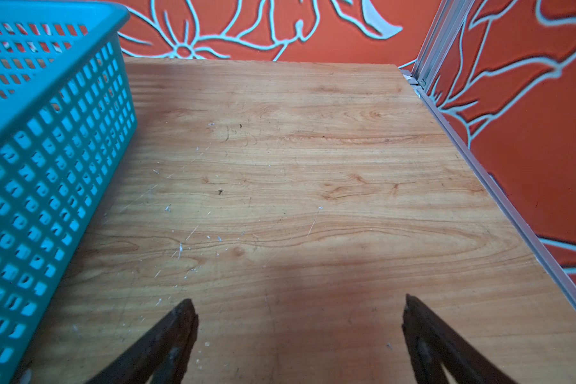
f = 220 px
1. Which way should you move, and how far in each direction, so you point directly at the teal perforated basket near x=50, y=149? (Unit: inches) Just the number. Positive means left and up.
(6.3, 1.7)
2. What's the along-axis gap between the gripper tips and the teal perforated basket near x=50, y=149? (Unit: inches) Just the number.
2.9
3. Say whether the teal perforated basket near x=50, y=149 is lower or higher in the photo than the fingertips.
higher
